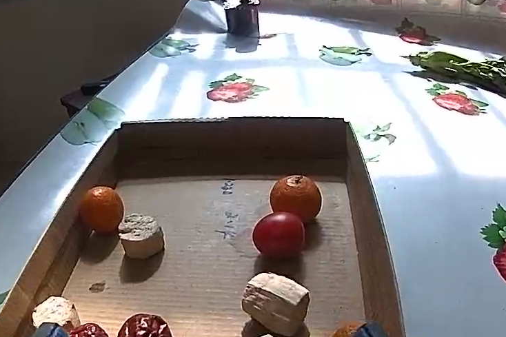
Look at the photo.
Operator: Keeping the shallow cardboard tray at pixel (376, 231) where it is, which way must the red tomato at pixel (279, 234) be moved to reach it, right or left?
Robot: right
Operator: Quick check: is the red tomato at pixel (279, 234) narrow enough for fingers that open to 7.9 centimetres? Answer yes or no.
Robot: yes
